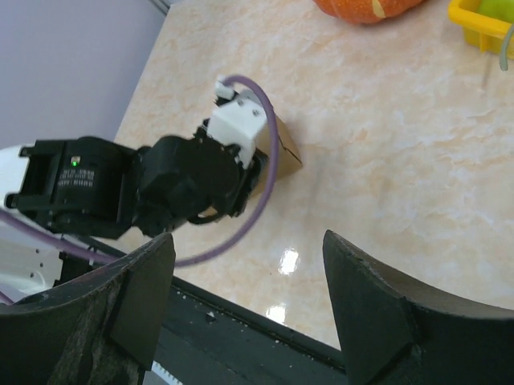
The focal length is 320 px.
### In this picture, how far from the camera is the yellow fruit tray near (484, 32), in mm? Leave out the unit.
336

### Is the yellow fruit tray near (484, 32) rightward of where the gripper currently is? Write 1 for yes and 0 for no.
1

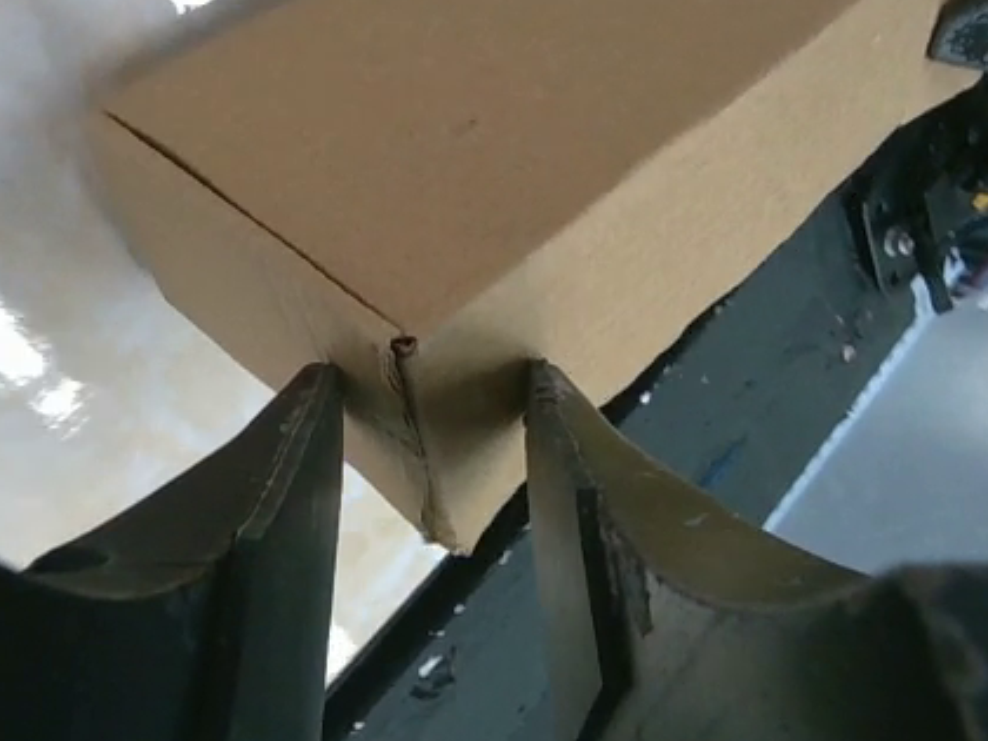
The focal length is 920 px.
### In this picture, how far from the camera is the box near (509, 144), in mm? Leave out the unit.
149

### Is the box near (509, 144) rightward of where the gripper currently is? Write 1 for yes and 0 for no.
1

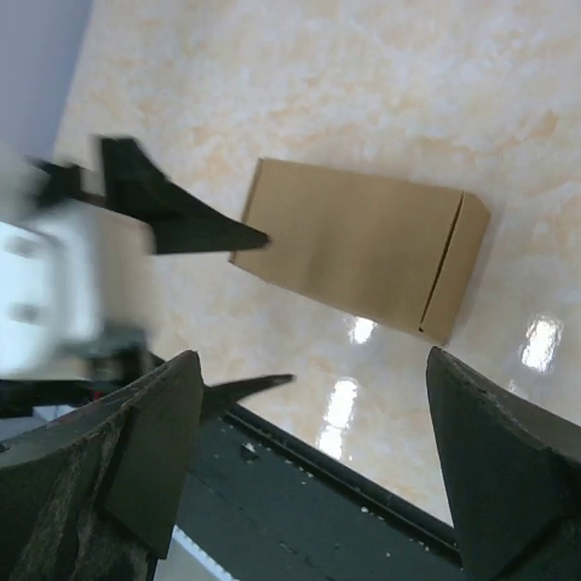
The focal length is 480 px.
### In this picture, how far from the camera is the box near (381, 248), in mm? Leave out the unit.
313

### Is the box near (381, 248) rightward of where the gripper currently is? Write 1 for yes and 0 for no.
1

